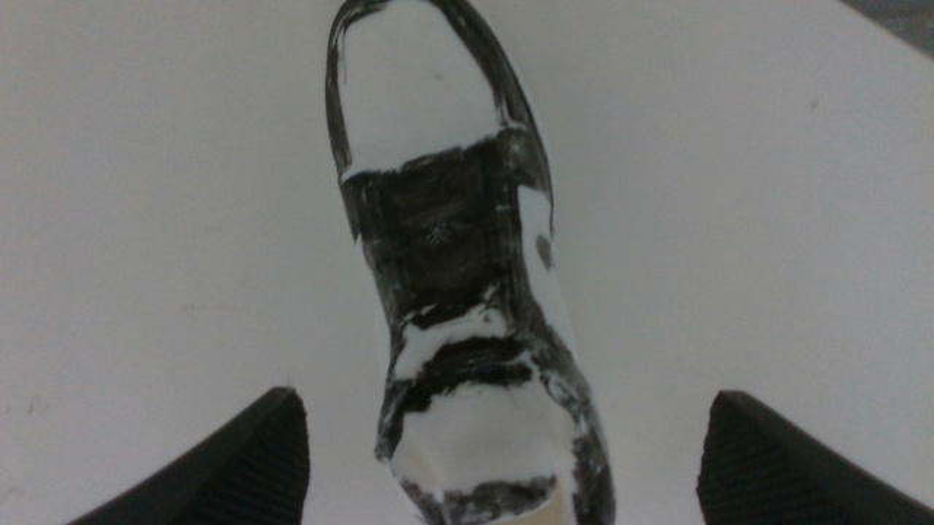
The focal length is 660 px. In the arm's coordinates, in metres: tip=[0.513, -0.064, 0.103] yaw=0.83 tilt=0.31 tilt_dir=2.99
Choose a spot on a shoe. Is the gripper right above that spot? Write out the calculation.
Shoe: at (460, 277)
Going straight down, the gripper lands at: (517, 397)
Error right in the image ~ -0.015 m
Error up in the image ~ 0.024 m
Image right, in the arm's axes = (cos(yaw), sin(yaw)) = (cos(0.83), sin(0.83)) = (0.675, 0.738)
Image up, in the arm's axes = (-sin(yaw), cos(yaw)) = (-0.738, 0.675)
Move = error right * image right + error up * image up = -0.015 * (0.675, 0.738) + 0.024 * (-0.738, 0.675) = (-0.028, 0.005) m
Goal = tip + move = (0.513, -0.064) + (-0.028, 0.005) = (0.485, -0.059) m
Length of the move = sqrt((-0.028)**2 + 0.005**2) = 0.028 m
Lined up (within 0.02 m)? 0.028 >= 0.02, so no
